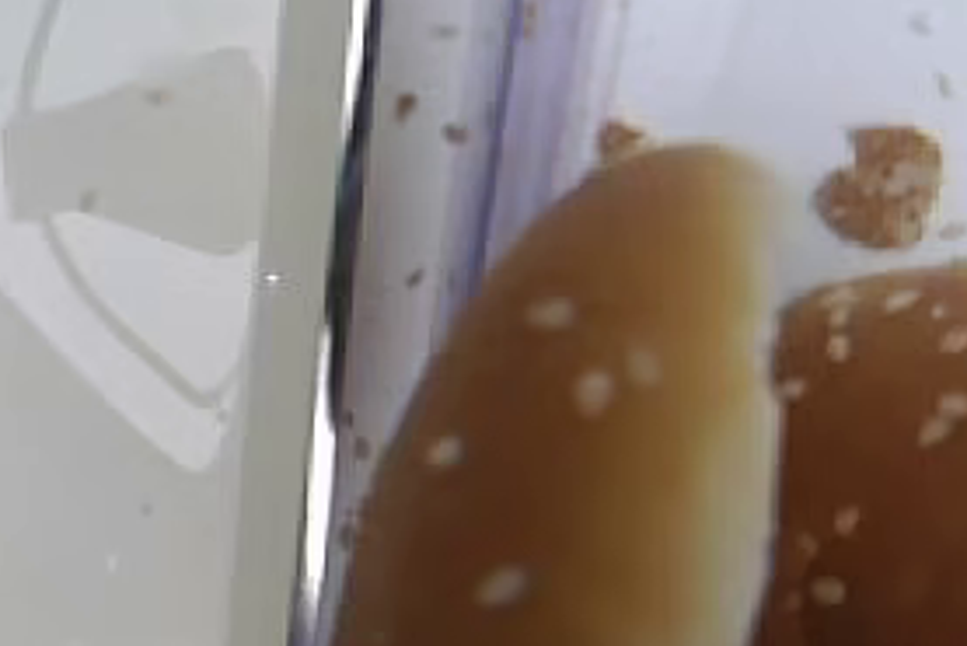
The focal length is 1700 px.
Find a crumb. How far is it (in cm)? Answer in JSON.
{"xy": [877, 200], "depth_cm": 19.6}
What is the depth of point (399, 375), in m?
0.20
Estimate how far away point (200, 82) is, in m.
0.19
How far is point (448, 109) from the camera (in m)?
0.19
